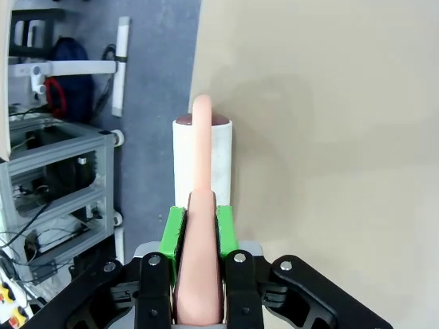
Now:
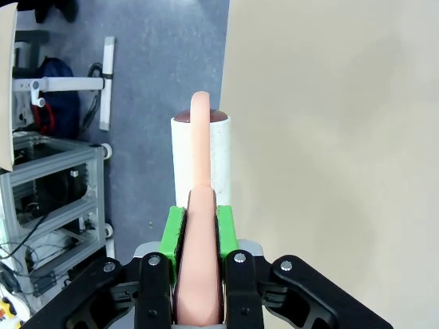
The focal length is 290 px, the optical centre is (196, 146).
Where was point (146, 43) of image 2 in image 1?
[162, 25]
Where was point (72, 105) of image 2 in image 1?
[85, 88]
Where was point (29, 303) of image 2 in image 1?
[28, 290]
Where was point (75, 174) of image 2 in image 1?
[83, 161]
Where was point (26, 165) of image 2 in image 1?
[30, 153]
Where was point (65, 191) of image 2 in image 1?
[72, 177]
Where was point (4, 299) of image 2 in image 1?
[3, 283]
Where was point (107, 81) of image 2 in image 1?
[120, 64]
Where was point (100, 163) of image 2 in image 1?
[110, 151]
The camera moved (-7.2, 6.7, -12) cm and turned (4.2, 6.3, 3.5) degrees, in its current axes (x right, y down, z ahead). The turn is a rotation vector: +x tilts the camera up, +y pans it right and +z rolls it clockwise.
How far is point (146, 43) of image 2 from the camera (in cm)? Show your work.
In image 1: (162, 25)
Lens distortion: too large to triangulate
Depth by eye: about 135.8 cm
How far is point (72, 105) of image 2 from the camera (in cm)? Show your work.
In image 1: (85, 88)
Lens distortion: too large to triangulate
Depth by eye: about 155.6 cm
